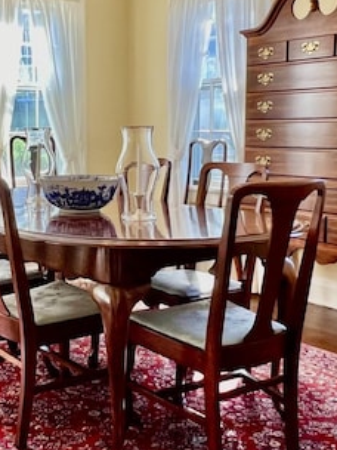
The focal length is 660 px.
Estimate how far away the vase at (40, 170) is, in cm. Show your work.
Opposite edges: (41, 128), (41, 200)
True span ≈ 33.9 cm
Span in the image = 200 - 128 = 72 px
Depth = focal length * true span / span in the image = 660 * 33.9 / 72 = 310.8 cm
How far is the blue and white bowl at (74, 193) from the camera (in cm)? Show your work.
Opposite edges: (40, 189), (118, 189)
True span ≈ 31.8 cm
Span in the image = 118 - 40 = 78 px
Depth = focal length * true span / span in the image = 660 * 31.8 / 78 = 269.1 cm
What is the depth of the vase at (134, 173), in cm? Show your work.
Opposite edges: (137, 125), (137, 221)
True span ≈ 38.3 cm
Span in the image = 221 - 125 = 96 px
Depth = focal length * true span / span in the image = 660 * 38.3 / 96 = 263.3 cm
